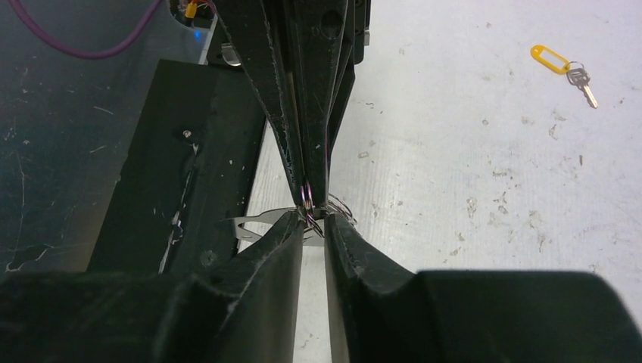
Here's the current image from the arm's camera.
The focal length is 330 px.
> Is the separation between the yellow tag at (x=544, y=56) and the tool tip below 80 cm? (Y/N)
Y
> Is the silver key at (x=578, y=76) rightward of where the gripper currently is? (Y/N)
Y
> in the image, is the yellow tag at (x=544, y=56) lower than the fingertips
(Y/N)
N.
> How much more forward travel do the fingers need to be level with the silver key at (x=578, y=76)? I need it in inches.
Around 10.3 in forward.
